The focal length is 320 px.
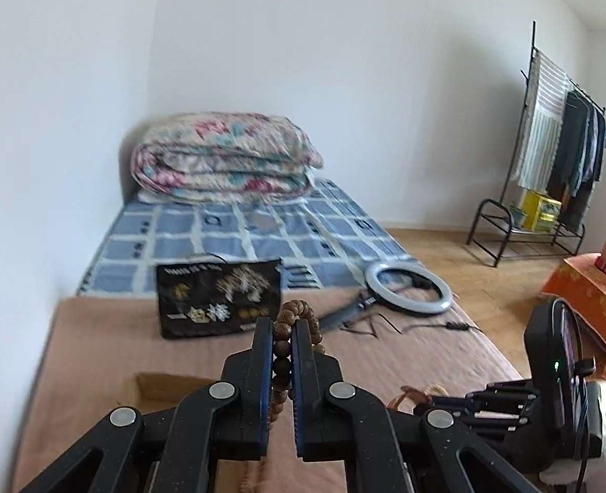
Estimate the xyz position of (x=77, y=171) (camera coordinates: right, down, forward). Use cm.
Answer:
(-54.4, -18.4, 61.7)

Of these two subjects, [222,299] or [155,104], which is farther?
[155,104]

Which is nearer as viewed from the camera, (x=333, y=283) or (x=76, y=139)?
(x=76, y=139)

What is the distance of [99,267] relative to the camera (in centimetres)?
71.8

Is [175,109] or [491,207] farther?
[491,207]

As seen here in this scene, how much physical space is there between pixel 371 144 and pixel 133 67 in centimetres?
134.9

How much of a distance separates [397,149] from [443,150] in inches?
15.17

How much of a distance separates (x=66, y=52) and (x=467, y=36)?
2.220 meters

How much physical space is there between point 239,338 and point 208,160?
0.764m

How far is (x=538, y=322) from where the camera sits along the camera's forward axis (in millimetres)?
170

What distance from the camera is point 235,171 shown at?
46.82 inches

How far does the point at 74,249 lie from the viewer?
0.628 m

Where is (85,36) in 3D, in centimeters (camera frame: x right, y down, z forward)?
(-50.8, -50.8, 50.3)

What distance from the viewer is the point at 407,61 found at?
1.602 metres

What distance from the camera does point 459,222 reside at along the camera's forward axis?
2.293m

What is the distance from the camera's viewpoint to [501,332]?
4.080 feet

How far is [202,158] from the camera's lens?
111.0 cm
